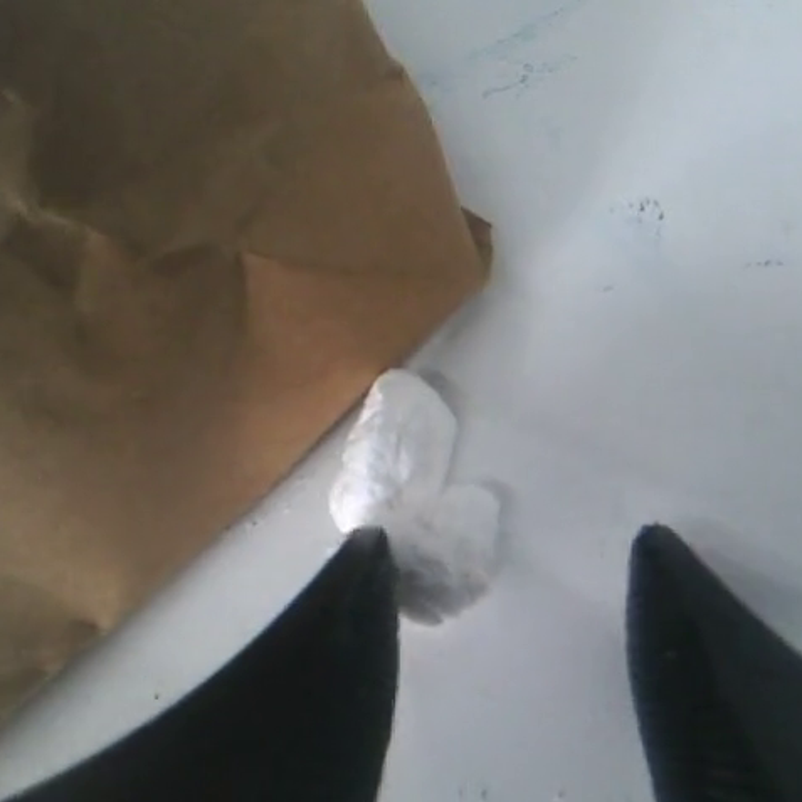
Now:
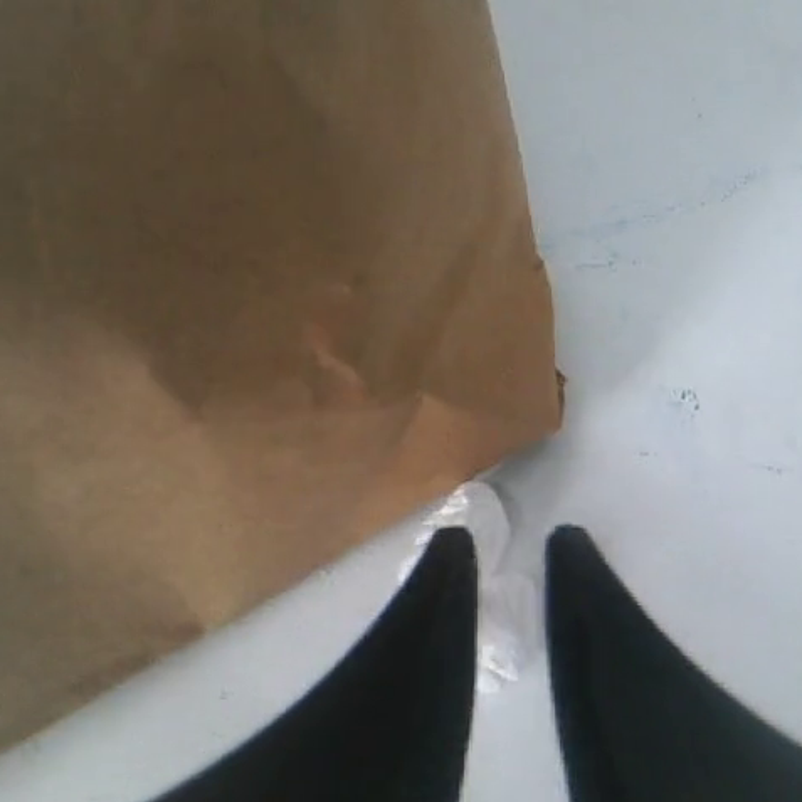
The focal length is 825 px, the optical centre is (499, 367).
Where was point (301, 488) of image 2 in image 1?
[117, 417]
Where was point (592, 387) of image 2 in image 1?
[528, 227]
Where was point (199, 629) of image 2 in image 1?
[92, 625]
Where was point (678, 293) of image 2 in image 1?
[611, 90]
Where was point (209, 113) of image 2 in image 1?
out of view
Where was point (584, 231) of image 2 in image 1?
[485, 52]
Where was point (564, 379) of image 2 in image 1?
[485, 224]
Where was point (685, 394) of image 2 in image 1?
[644, 205]
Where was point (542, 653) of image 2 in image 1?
[523, 553]
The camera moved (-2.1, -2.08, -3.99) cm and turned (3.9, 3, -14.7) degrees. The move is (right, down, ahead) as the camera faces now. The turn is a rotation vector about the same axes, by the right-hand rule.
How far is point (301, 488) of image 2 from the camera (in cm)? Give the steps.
Same point in image 1: (117, 417)
Lens distortion: small
Corrected for the turn = (117, 417) rotated by (-3.9, -3, 14.7) degrees = (55, 368)
Disparity in x = 55 - 301 = -246 px
Pixels from centre = 55 - 499 = -444 px
Depth = (focal length × move right - pixels from centre × move ahead) / disparity = (825 × (-2.1) - (-444) × (-3.99)) / (-246) = (-1732.5 - 1771.56) / (-246) = -3504.06 / (-246) = 14.2 cm
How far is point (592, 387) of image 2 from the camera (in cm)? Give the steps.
Same point in image 1: (528, 227)
Lens distortion: small
Corrected for the turn = (528, 227) rotated by (-3.9, -3, 14.7) degrees = (512, 290)
Disparity in y = 290 - 387 = -97 px
Pixels from centre = 290 - 367 = -77 px
Depth = (focal length × move down - pixels from centre × move ahead) / disparity = (825 × (-2.08) - (-77) × (-3.99)) / (-97) = (-1716 - 307.23) / (-97) = -2023.23 / (-97) = 20.9 cm
